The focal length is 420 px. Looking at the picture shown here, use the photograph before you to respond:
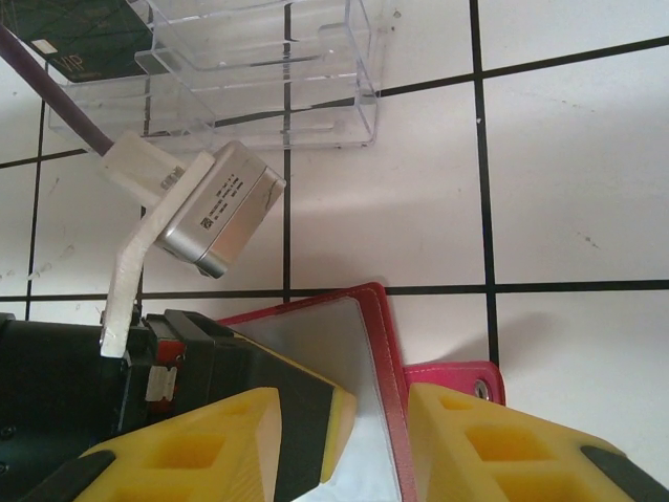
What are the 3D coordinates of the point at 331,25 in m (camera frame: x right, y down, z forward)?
(-0.001, -0.120, 0.221)

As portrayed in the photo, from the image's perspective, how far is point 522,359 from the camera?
0.571 ft

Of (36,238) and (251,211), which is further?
(36,238)

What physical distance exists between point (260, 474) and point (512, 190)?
0.158 m

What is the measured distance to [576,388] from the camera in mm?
166

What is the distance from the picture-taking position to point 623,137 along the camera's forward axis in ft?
0.560

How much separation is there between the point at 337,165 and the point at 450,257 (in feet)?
0.244

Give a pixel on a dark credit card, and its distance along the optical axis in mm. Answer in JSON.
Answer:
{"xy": [62, 37], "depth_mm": 223}

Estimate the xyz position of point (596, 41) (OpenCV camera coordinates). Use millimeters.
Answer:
(113, -91, 179)

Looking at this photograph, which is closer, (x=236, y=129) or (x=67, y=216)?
(x=236, y=129)

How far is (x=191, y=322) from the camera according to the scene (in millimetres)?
147

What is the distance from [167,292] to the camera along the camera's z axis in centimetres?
24.3

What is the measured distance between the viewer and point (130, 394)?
105 mm

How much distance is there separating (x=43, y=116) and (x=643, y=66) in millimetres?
365

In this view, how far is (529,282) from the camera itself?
177mm

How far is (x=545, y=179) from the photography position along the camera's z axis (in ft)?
0.588

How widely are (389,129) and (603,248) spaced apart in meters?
0.109

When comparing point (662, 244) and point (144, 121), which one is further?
point (144, 121)

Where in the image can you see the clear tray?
(315, 93)
